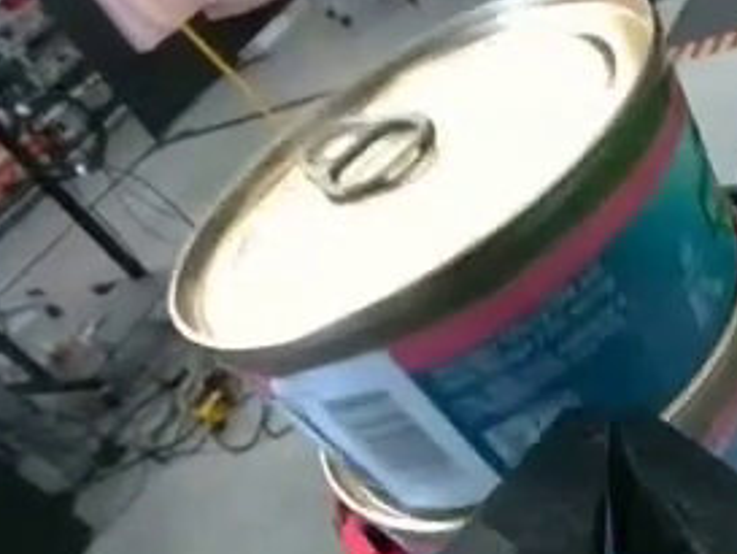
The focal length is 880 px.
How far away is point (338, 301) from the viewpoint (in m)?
0.11

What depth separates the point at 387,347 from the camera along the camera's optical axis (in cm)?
10.7

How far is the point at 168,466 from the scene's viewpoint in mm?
2510

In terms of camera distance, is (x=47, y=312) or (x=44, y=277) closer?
(x=47, y=312)

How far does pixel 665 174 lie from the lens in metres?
0.11

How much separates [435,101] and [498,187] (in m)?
0.04

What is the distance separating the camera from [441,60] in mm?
153

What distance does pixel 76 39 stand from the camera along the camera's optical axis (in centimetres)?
470.8

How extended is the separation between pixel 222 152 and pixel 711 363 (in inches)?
166.57

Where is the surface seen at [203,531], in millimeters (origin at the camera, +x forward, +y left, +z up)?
(2180, 382, -607)

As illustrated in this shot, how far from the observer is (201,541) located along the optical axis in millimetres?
2153

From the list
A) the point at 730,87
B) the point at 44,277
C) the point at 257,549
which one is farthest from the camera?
the point at 44,277

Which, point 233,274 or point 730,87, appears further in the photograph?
point 730,87

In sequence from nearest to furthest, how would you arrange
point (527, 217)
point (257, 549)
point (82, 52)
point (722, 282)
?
point (527, 217) < point (722, 282) < point (257, 549) < point (82, 52)

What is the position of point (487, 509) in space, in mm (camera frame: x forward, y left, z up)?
(74, -10, -20)

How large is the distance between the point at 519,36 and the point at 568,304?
5.7 cm

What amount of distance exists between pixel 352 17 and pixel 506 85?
484.1 cm

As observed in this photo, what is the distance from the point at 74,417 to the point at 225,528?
0.96 m

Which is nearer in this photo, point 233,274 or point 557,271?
point 557,271

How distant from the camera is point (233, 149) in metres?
4.21

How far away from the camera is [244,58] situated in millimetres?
5187

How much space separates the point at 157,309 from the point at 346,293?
318.8cm

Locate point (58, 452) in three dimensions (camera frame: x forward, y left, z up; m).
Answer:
(2.674, 0.866, -0.502)
